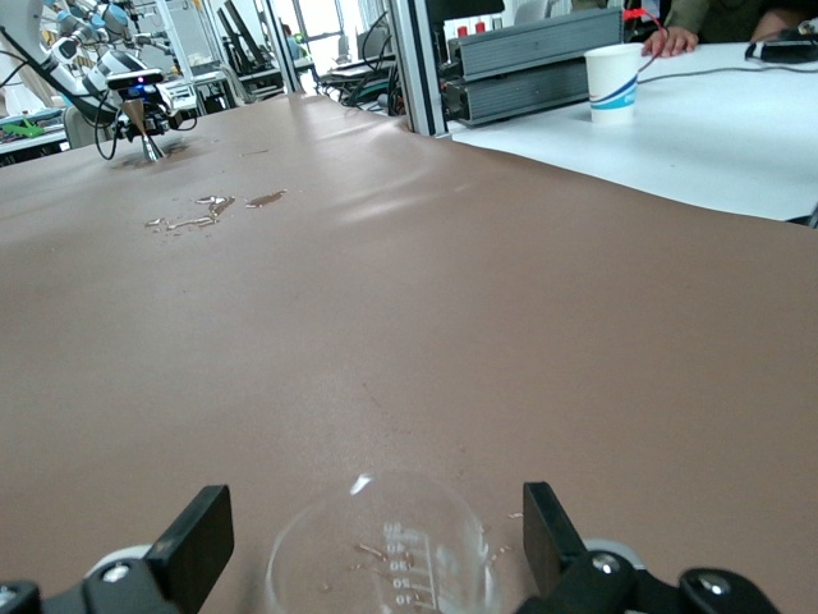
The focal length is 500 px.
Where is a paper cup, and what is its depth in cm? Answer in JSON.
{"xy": [614, 81], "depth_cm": 61.2}
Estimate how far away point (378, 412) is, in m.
0.237
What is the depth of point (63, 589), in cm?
18.5
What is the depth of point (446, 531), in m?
0.176
